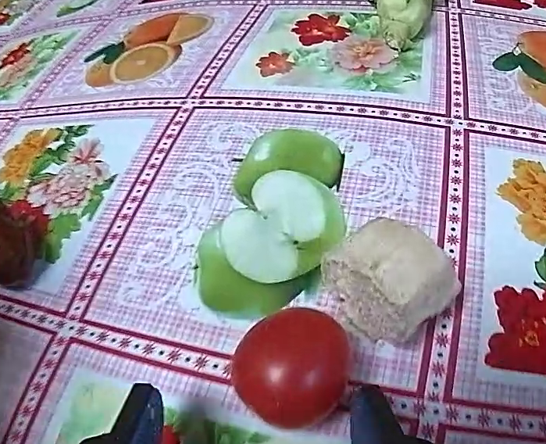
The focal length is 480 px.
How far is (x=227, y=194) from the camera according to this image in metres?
0.185

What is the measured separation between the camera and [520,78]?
20.9cm

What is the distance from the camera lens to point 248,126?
0.209 metres

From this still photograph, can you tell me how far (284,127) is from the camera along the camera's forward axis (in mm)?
205

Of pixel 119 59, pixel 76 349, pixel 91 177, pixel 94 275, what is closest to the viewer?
pixel 76 349

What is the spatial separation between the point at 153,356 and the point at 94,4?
0.344m

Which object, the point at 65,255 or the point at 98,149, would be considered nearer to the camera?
the point at 65,255

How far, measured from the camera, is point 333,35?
0.255 m

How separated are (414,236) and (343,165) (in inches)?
2.62

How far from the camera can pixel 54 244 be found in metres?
0.184

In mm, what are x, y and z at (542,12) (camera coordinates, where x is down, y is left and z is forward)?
(-141, -175, 257)

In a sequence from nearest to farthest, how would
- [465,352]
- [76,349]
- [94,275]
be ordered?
[465,352] → [76,349] → [94,275]

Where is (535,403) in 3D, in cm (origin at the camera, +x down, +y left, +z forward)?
(4.9, -7.5, 11.5)

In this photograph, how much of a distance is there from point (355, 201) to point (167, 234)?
0.070m

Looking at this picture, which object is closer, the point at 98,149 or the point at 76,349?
the point at 76,349

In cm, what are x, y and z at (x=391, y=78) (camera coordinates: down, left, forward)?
(-6.9, -5.7, 21.9)

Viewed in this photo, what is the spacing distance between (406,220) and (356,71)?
0.314ft

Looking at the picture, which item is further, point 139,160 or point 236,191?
point 139,160

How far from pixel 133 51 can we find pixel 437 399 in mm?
259

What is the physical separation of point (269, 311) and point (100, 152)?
123 mm

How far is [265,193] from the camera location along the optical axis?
0.181 meters

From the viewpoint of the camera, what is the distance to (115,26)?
321mm

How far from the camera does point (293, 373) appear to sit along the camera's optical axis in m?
0.110
